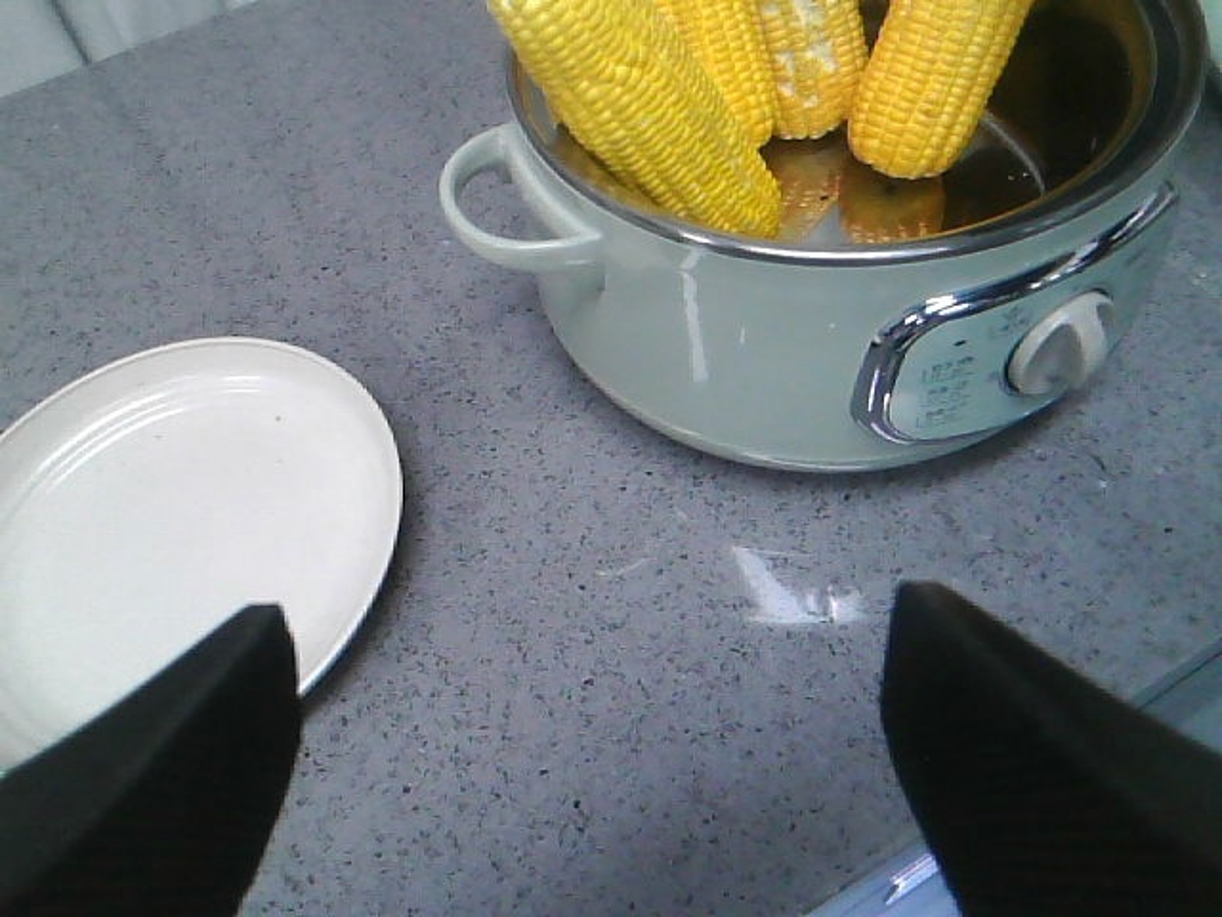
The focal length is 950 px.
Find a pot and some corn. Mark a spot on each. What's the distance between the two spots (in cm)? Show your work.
Pot: pixel (816, 352), depth ≈ 30.1 cm
Corn: pixel (940, 56), depth ≈ 35.7 cm
Gap in the image plane ≈ 12.9 cm
Depth gap = 35.7 − 30.1 = 5.6 cm
Straight-line distance = √(gap in the image plane² + depth gap²) = √(12.9² + 5.6²) = 14.1 cm
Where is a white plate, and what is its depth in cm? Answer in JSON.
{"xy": [201, 478], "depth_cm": 41.3}
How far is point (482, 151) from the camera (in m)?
0.346
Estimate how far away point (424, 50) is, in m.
0.599
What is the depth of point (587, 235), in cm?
31.0
